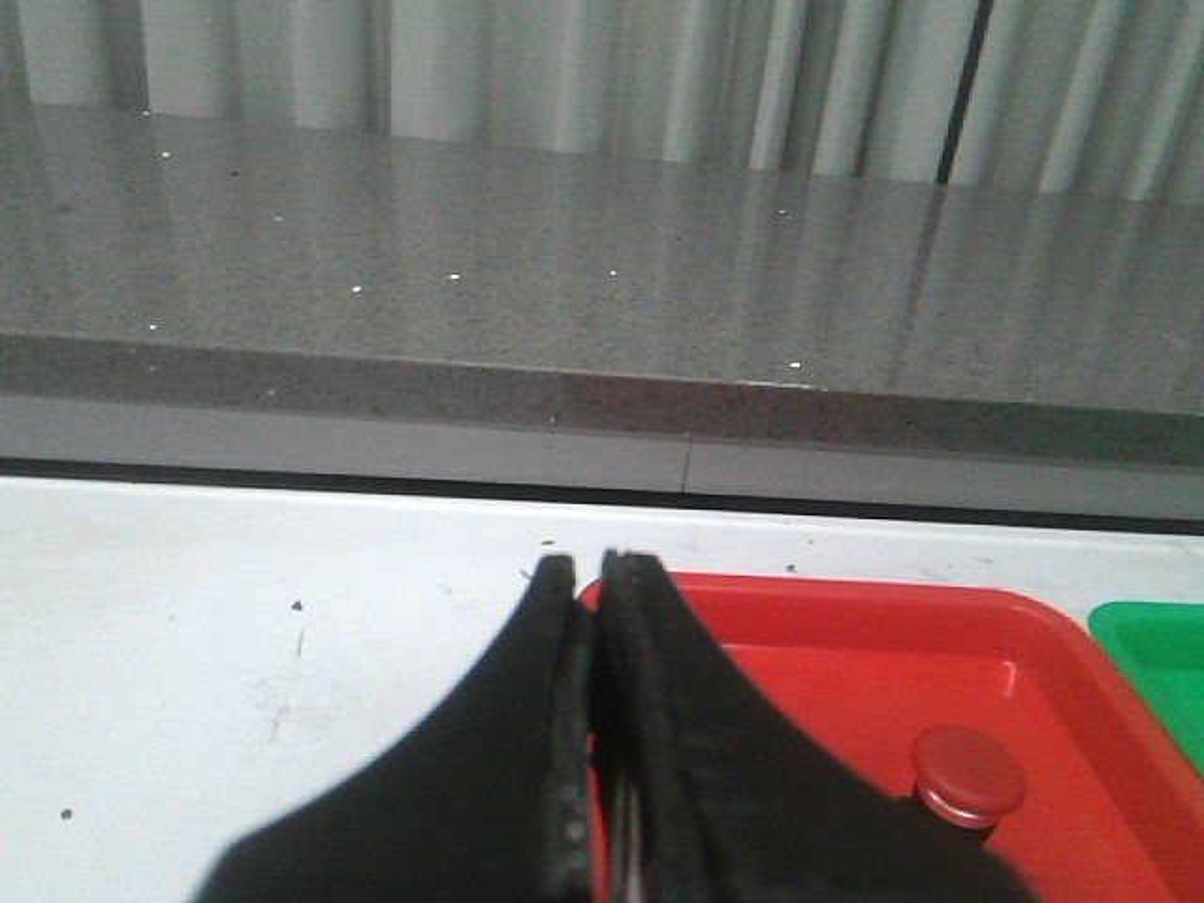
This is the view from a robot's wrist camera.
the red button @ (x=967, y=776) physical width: 3.7 centimeters
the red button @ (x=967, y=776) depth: 32.2 centimeters
